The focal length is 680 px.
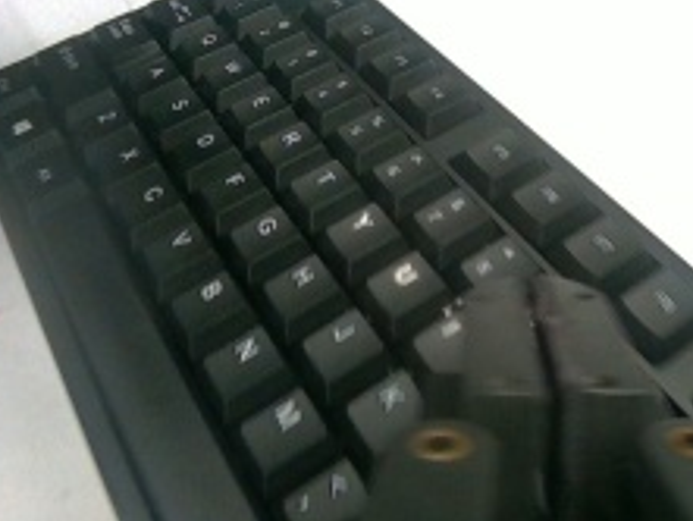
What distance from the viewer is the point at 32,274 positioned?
18.3 cm

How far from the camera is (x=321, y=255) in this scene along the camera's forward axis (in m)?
0.17

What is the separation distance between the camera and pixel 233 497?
5.15 inches

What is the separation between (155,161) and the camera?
19.2 cm

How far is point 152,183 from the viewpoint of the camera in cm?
18.7

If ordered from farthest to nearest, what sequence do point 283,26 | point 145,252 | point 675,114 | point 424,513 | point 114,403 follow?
1. point 283,26
2. point 675,114
3. point 145,252
4. point 114,403
5. point 424,513

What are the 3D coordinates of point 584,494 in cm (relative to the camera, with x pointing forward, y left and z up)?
(7.2, -2.6, -2.6)

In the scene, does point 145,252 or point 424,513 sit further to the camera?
point 145,252

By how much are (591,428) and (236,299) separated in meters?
0.10

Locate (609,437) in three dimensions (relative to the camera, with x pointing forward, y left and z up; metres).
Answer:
(0.071, -0.029, -0.020)

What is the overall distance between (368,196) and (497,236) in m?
0.04

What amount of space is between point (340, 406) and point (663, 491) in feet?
0.28

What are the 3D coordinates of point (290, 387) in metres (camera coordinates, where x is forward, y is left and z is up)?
(0.144, 0.011, -0.026)

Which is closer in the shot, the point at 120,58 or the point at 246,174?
the point at 246,174

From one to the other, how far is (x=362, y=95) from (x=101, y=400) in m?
0.10

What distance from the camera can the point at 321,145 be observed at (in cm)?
18.3

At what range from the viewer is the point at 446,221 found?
0.16m

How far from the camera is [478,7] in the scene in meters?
0.24

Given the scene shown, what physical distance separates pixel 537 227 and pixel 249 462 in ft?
0.26

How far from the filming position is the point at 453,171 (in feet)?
0.57

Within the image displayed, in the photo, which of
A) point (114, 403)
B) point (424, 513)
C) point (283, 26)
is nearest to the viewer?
point (424, 513)

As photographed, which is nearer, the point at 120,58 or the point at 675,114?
the point at 675,114

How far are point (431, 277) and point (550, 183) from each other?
0.04 meters
